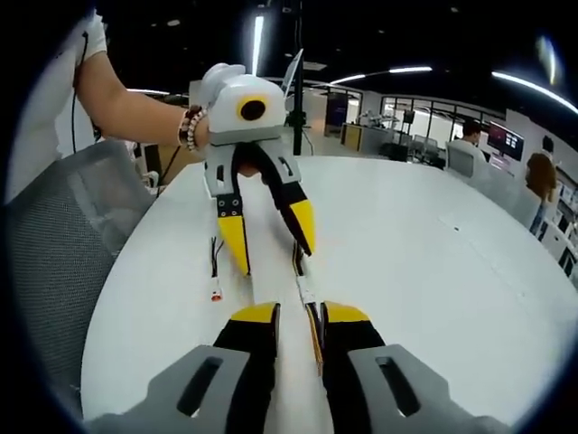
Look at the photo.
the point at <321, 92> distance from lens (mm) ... 5061
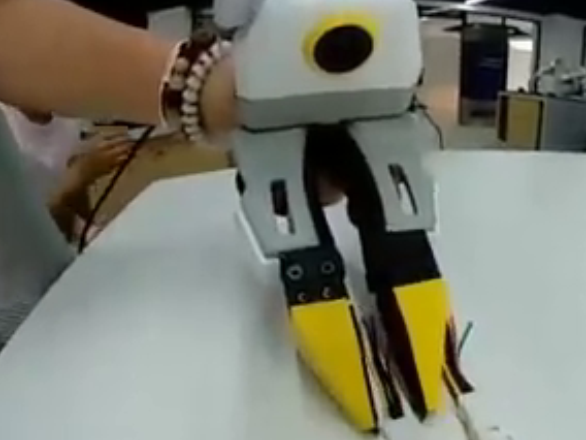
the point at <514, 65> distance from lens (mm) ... 5383
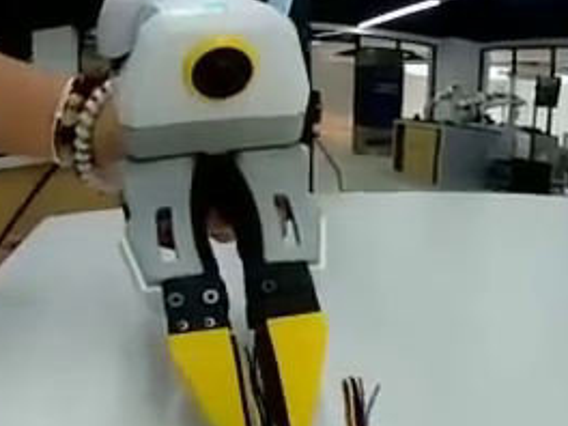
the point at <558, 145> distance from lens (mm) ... 5018
